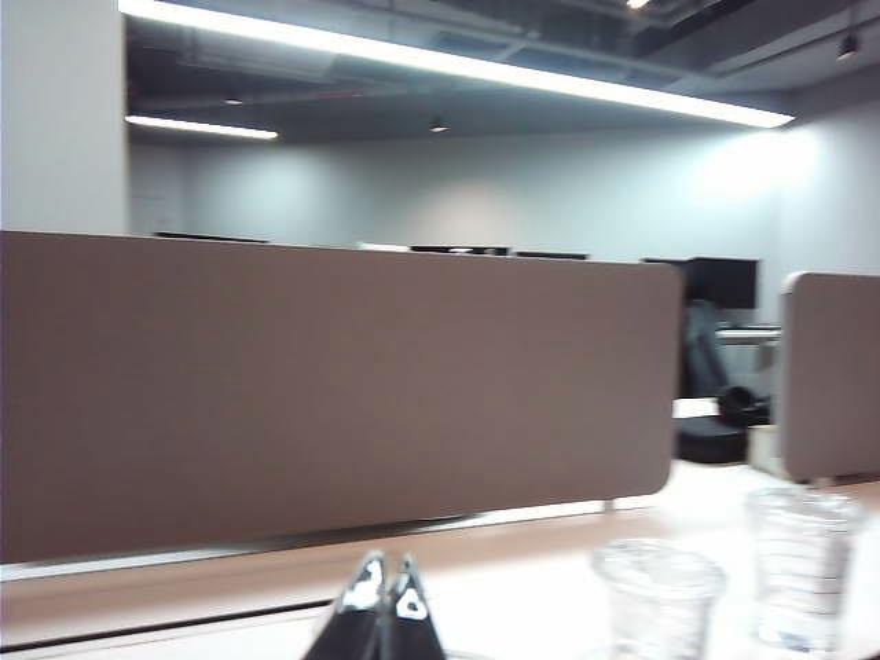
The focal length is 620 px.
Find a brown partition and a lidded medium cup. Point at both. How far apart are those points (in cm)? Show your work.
Brown partition: at (332, 387), depth ≈ 70.9 cm
Lidded medium cup: at (800, 564), depth ≈ 52.8 cm
Gap across the image ≈ 45.0 cm
Depth gap = 70.9 - 52.8 = 18.1 cm
Distance = √(gap across the image² + depth gap²) = √(45.0² + 18.1²) = 48.5 cm
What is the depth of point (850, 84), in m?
4.59
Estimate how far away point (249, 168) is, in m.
5.27
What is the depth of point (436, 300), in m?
0.75
